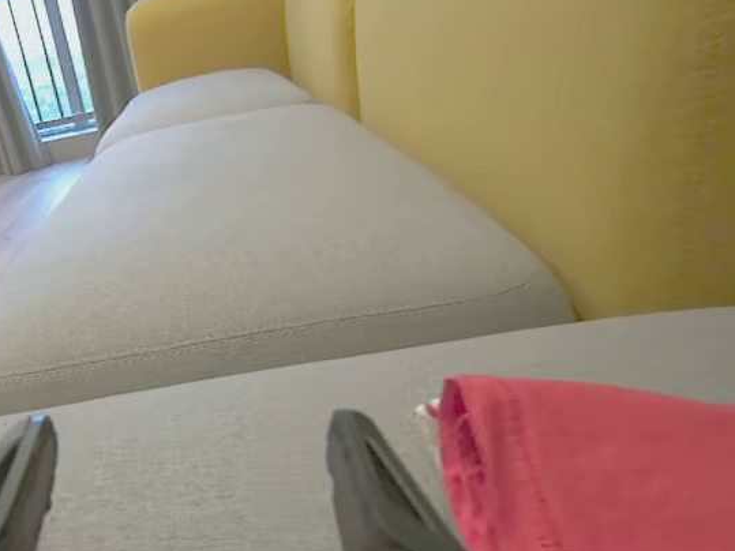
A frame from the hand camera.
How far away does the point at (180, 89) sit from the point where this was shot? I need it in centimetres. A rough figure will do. 218 centimetres
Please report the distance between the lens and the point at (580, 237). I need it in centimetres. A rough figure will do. 62 centimetres
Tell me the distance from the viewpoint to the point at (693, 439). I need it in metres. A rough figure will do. 0.24 metres
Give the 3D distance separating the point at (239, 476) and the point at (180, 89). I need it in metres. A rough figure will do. 2.09 metres
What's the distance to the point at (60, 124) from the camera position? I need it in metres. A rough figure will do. 3.48 metres
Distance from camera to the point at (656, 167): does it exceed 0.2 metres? Yes
